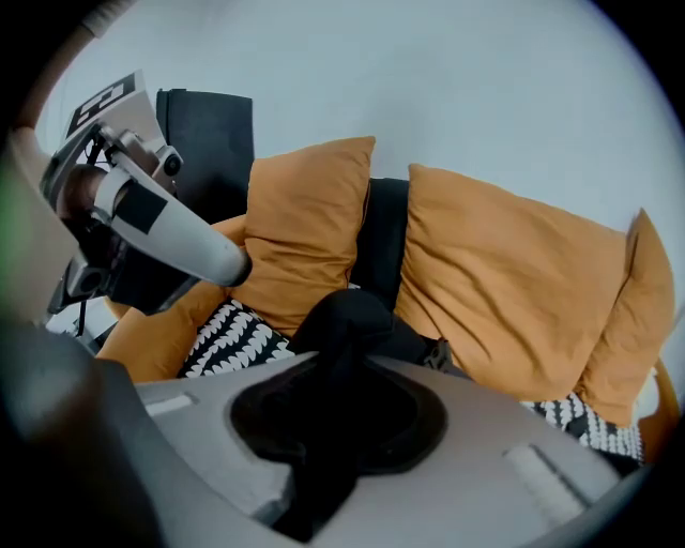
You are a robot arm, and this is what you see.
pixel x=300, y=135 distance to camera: 0.442 m.
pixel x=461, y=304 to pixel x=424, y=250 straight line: 0.103 m.
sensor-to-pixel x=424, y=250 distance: 0.249 m.
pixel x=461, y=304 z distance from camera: 0.211 m.
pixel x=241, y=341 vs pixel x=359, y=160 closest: Pixel x=241, y=341.
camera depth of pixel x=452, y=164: 0.297 m.
